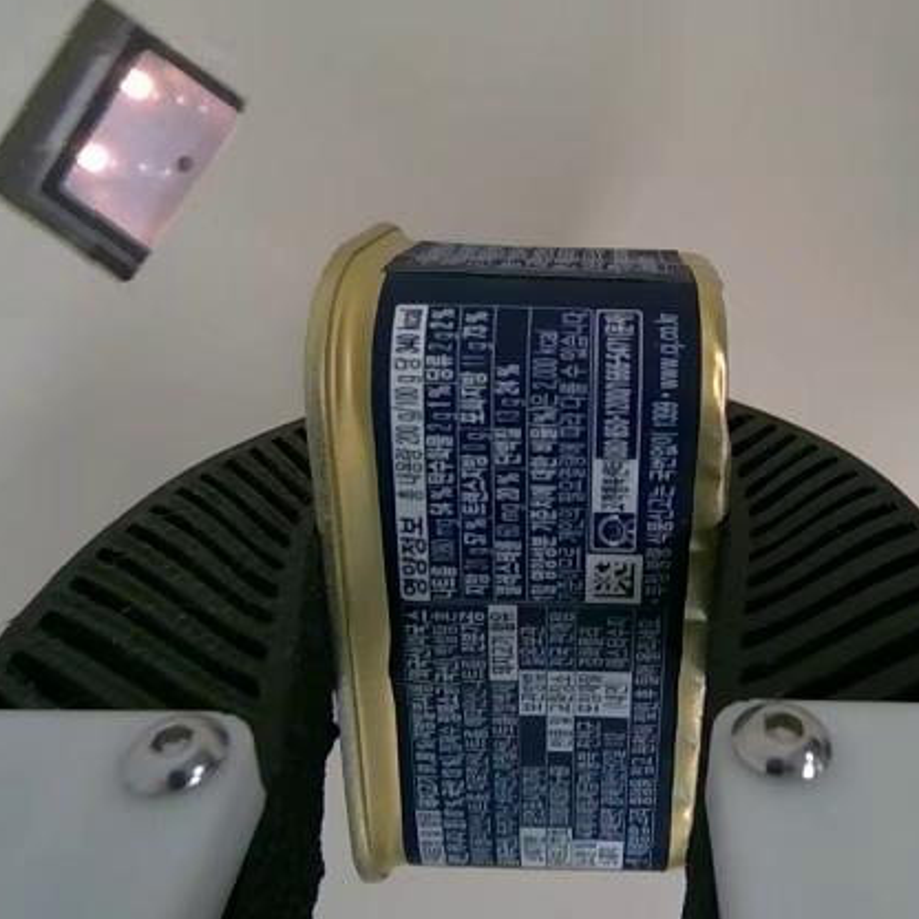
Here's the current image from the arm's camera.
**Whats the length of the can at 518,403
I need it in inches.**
3 inches.

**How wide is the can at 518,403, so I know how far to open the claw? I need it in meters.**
0.05 meters.

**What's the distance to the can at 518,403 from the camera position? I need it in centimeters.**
10 centimeters.

